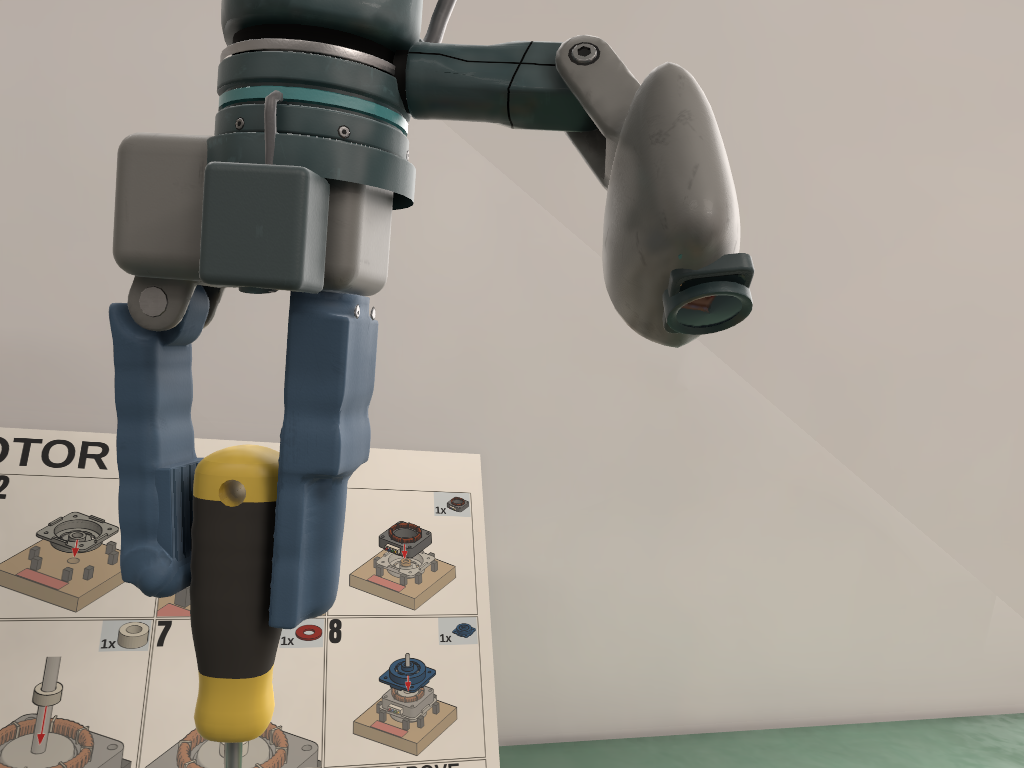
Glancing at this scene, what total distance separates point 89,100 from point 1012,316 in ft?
3.047

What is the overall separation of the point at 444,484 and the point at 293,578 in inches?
12.71

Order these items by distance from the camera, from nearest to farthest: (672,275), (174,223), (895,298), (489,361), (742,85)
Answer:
(672,275), (174,223), (489,361), (742,85), (895,298)

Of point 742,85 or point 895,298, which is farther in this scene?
point 895,298

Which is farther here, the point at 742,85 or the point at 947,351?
the point at 947,351

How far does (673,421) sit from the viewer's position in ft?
2.593

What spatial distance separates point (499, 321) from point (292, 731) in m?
0.373

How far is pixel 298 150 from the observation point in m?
0.248

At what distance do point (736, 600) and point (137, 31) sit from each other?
724 mm

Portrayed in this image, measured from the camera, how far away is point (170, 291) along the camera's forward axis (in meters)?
0.278

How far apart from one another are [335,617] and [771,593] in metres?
0.488

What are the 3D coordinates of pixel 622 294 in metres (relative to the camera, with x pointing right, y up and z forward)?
(0.033, 0.027, 0.252)

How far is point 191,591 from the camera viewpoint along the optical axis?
28.1cm

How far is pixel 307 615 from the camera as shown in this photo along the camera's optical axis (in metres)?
0.280

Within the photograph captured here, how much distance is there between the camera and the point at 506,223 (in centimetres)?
72.7

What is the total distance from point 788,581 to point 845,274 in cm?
31.7

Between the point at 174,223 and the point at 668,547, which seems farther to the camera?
the point at 668,547

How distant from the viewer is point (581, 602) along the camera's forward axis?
77.0 centimetres

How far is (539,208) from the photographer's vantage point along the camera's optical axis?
0.736 meters

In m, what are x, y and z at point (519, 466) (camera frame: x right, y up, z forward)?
(0.007, -0.074, 0.743)

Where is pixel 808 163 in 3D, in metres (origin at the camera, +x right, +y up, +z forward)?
(0.294, 0.219, 0.823)

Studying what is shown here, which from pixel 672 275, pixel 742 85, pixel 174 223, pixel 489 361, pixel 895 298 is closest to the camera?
pixel 672 275

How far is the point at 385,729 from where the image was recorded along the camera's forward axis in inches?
20.02
